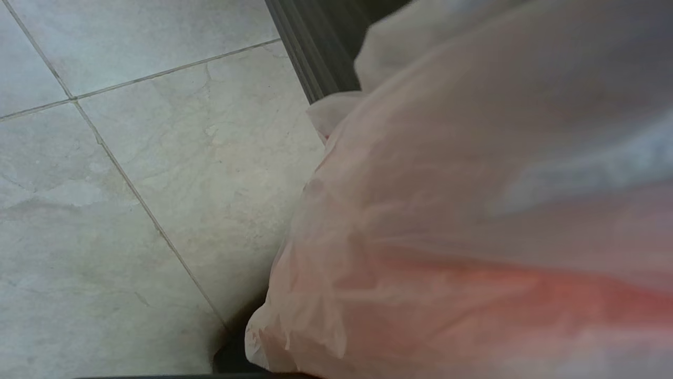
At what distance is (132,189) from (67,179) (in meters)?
0.06

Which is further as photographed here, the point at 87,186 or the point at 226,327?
the point at 226,327

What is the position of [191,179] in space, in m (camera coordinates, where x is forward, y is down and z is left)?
(0.397, -0.013, 0.168)

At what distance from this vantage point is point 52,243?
359 millimetres

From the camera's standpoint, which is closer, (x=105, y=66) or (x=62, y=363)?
(x=105, y=66)

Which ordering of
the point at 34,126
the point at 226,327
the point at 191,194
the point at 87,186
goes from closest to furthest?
1. the point at 34,126
2. the point at 87,186
3. the point at 191,194
4. the point at 226,327

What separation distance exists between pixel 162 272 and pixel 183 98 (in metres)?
0.24

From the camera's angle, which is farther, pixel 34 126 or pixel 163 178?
pixel 163 178

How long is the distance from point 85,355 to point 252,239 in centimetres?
27.1

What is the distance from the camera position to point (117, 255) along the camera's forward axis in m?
0.40

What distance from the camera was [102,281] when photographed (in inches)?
16.27

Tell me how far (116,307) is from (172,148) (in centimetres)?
23.9

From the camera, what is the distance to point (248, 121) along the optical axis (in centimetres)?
39.7

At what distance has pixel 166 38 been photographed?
12.20 inches

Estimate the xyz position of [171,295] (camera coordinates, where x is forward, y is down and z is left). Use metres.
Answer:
(0.480, 0.146, 0.231)

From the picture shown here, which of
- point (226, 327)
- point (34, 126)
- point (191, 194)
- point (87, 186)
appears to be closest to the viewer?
point (34, 126)

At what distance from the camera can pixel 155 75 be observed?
0.32m

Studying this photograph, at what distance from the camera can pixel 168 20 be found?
0.30 metres

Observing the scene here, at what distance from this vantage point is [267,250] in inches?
20.67

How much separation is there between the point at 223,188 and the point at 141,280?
164mm

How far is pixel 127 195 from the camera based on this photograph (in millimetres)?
370

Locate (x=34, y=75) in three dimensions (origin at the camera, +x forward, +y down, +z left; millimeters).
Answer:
(278, -93, 244)

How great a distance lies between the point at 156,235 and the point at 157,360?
0.26 m
